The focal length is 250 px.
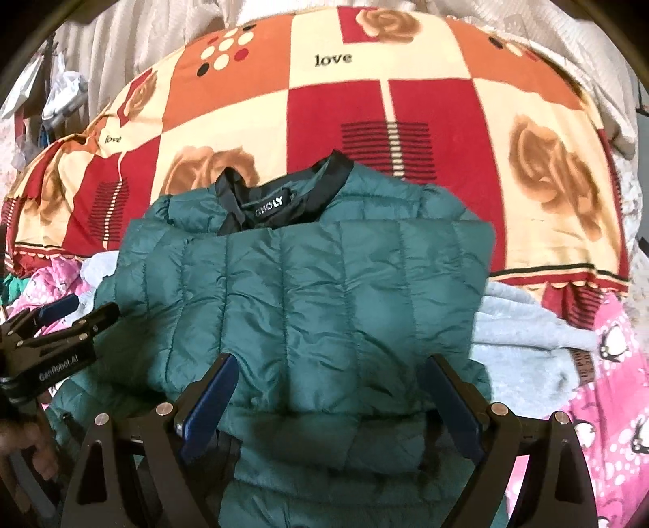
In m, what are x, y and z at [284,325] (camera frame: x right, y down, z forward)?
(-0.031, 0.027, 0.180)

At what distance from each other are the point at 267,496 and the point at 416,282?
0.620 ft

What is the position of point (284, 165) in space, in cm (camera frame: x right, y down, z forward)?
(-5.4, -15.5, 28.9)

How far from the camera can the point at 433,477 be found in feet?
0.39

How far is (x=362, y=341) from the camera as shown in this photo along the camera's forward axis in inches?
6.87

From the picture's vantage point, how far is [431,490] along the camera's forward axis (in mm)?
111

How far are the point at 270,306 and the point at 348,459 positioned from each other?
12.2cm

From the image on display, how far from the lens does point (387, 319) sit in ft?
0.59

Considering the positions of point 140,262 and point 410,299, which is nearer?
point 410,299

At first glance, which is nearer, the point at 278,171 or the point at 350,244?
the point at 350,244

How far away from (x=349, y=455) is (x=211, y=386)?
10.4 cm

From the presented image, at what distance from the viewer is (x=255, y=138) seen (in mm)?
291

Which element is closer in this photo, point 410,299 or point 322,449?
point 322,449

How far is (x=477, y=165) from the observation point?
0.24 m

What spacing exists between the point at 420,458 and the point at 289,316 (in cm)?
13.8

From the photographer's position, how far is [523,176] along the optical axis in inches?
8.71

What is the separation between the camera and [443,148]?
247 millimetres

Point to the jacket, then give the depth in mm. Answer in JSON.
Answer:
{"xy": [308, 293], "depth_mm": 189}
